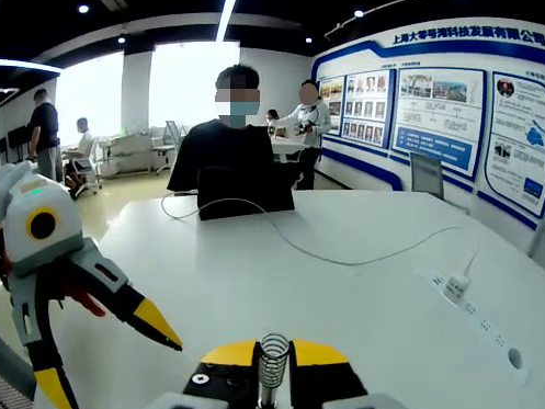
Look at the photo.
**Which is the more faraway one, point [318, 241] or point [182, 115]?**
Point [182, 115]

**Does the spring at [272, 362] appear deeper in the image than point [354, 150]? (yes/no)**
No

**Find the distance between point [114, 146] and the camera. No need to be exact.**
3.6 metres

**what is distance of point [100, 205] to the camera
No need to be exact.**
2.5 metres

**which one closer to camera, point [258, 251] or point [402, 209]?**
Point [258, 251]

